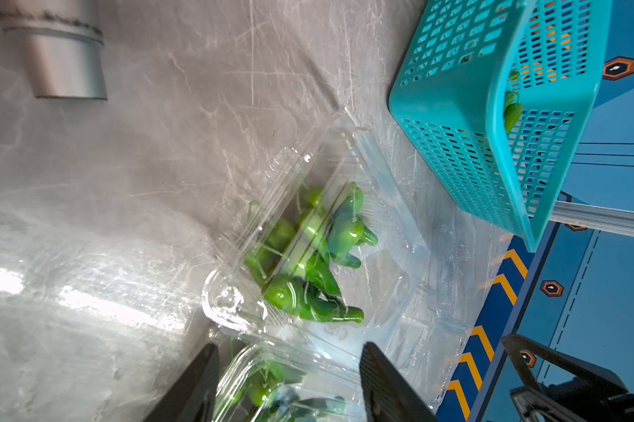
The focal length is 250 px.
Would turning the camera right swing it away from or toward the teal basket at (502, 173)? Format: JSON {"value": "toward"}
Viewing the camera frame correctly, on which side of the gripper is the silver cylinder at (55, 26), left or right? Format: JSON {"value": "left"}
